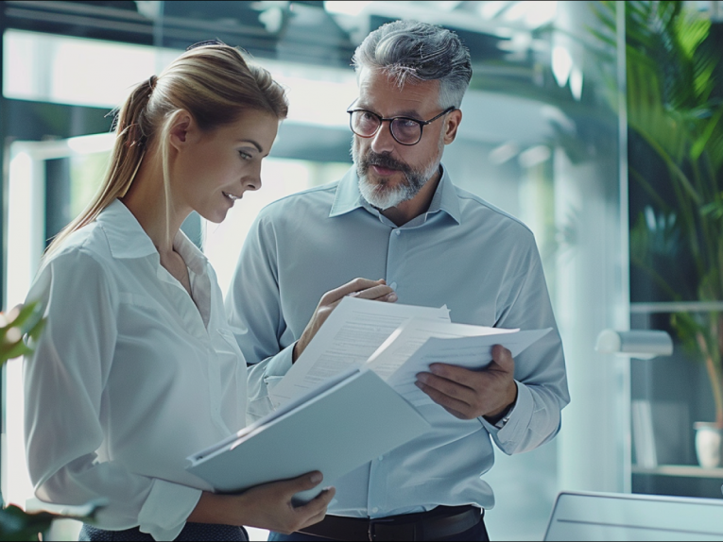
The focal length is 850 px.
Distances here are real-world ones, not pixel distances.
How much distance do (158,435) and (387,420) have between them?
35 cm

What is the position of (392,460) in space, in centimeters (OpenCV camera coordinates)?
(6, 38, 168)

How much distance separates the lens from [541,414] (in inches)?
66.9

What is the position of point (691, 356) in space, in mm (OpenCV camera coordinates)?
(1451, 376, 3676)

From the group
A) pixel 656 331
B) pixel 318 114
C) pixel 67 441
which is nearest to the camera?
pixel 67 441

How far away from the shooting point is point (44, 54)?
12.1 ft

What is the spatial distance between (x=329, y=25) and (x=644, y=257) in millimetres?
1748

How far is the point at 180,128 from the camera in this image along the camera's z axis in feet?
4.41

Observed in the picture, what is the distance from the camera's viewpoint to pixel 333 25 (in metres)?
3.74

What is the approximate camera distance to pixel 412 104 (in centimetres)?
179

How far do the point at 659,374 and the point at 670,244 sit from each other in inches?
23.2

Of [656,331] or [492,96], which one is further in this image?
[492,96]

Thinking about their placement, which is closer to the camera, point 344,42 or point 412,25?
point 412,25

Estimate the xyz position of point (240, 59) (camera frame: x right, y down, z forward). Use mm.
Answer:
(-201, -352, 1425)

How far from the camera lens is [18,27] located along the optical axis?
3663 mm

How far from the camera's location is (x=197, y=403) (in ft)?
4.14

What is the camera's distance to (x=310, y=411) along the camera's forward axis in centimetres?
96

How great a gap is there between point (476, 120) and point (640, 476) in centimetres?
179

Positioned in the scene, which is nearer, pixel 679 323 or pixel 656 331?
pixel 656 331

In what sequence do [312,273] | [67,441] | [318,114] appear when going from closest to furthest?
[67,441], [312,273], [318,114]

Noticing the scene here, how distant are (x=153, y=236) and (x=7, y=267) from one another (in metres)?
2.63

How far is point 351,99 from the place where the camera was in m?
3.72

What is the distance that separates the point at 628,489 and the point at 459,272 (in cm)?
242
